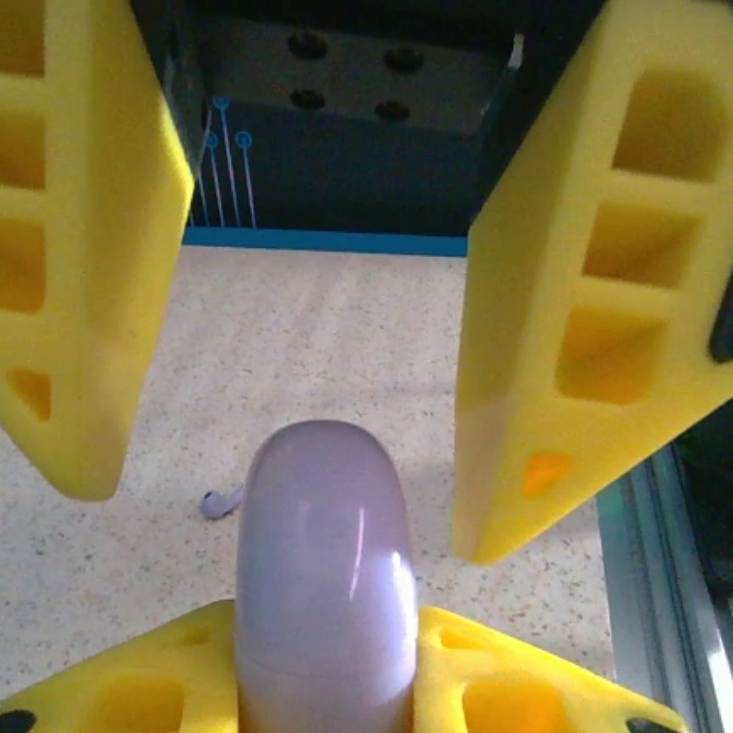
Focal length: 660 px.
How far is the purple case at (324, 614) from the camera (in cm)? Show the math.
Real span ≈ 1.9 cm
Edge pixels: (233, 614), (416, 614)
Span in the image = 416 − 233 = 183 px
Distance = focal length × real span ÷ span in the image = 660 × 1.9 ÷ 183 = 6.9 cm
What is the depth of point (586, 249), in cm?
6.6
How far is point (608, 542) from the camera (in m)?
0.382
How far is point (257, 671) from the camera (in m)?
0.065
